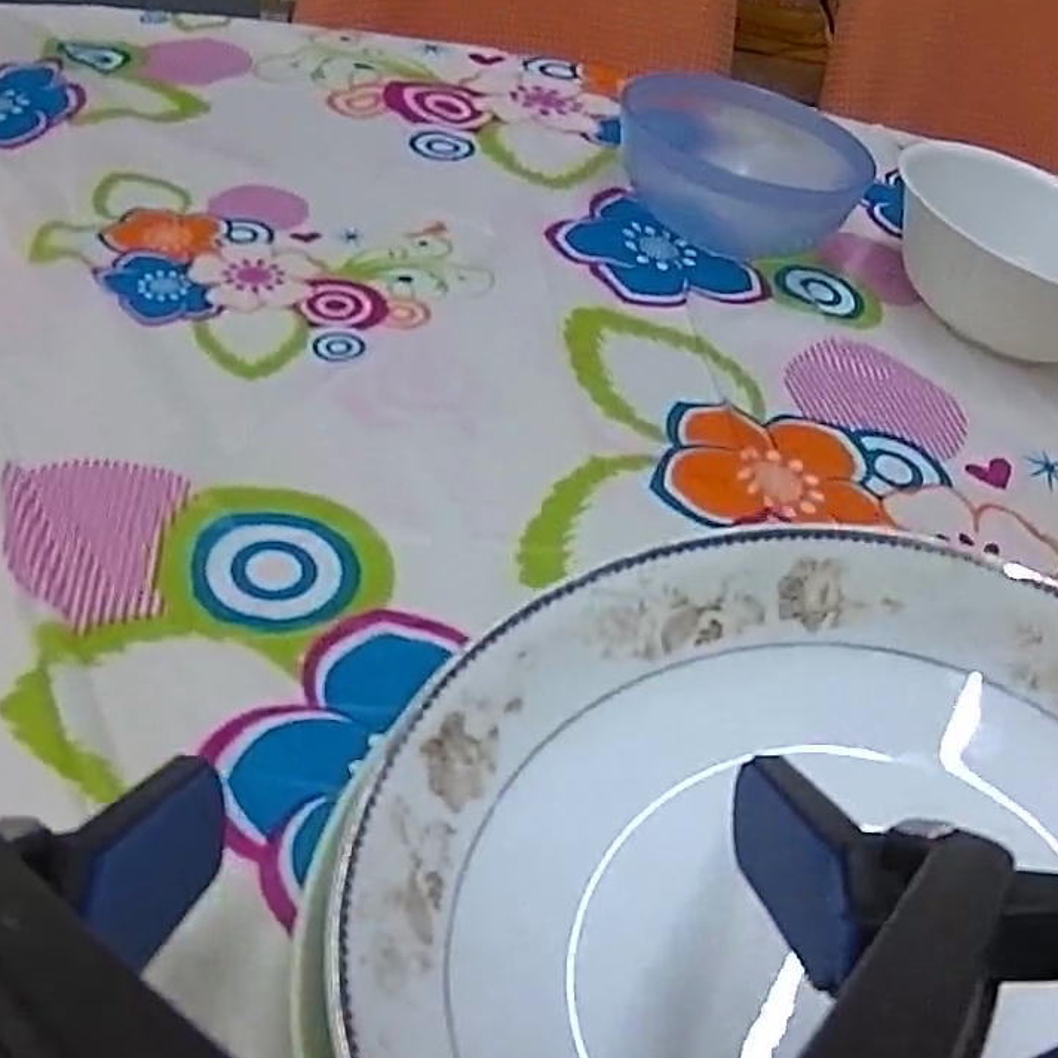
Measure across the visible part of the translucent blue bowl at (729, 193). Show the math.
Real size ~ 8.7 cm
Edges: (621, 131), (852, 208)
Size in the image = sqrt((852 - 621)**2 + (208 - 131)**2) = 243 px
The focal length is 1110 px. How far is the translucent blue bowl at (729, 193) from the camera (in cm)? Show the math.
Depth = focal length * real size / size in the image = 1110 * 8.7 / 243 = 39.7 cm
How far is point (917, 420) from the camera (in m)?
0.353
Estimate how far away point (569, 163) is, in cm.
44.3
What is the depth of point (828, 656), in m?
0.179
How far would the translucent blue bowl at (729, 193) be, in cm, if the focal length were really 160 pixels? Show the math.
Depth = focal length * real size / size in the image = 160 * 8.7 / 243 = 5.7 cm
